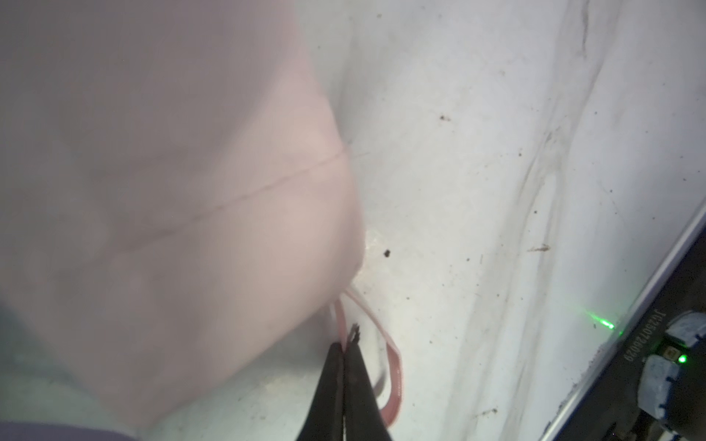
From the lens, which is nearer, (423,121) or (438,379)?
(423,121)

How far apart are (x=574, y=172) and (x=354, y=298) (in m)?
0.115

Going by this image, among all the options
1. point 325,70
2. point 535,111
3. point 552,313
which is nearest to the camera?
point 325,70

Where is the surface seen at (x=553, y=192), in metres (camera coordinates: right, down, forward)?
(0.094, -0.011, 0.113)

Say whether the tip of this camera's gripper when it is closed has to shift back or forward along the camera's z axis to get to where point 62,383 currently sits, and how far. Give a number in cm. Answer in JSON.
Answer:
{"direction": "back", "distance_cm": 2.0}

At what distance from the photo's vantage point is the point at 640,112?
119mm

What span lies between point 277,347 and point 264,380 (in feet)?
0.043

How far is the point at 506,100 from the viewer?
0.098m

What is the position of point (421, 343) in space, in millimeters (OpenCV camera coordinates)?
(32, 51, 108)

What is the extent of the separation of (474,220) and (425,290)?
0.034m

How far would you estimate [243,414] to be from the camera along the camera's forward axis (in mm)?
92

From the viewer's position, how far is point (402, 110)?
0.088m

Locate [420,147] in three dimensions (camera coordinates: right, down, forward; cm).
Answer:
(2.7, -2.4, 9.2)

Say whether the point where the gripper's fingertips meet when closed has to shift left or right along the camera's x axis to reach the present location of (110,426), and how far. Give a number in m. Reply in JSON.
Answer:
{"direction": "left", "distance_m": 0.077}

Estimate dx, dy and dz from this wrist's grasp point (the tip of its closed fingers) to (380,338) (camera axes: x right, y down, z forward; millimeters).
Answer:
(13, -4, 7)

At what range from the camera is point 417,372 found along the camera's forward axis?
0.110m

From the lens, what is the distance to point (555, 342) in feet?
0.430

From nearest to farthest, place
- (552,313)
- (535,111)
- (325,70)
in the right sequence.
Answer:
1. (325,70)
2. (535,111)
3. (552,313)

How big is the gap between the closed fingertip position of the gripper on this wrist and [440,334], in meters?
0.044

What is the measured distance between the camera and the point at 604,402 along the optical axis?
0.145 m

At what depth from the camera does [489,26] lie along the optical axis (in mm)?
91

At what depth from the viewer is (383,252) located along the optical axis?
0.313 feet

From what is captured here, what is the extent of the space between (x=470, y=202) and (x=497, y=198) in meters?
0.014

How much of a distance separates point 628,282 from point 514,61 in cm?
13.6

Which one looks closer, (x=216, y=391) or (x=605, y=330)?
(x=216, y=391)

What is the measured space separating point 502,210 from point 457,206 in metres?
0.023
